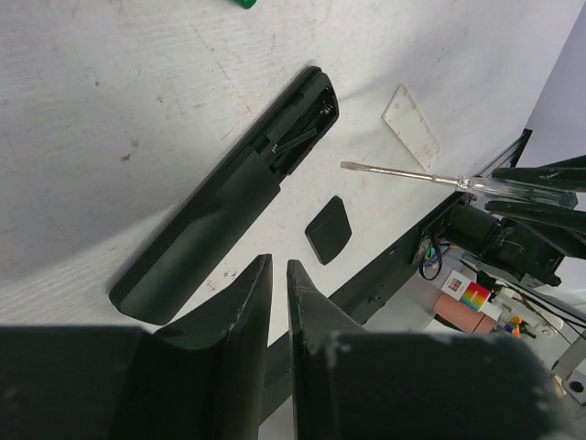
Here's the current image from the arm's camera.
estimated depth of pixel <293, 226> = 0.247 m
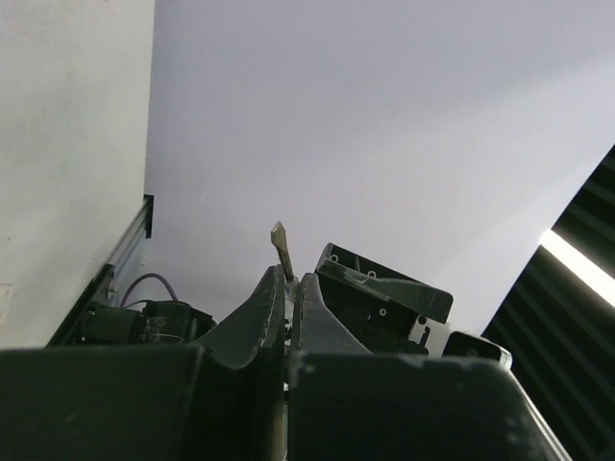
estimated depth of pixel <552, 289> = 2.749 m
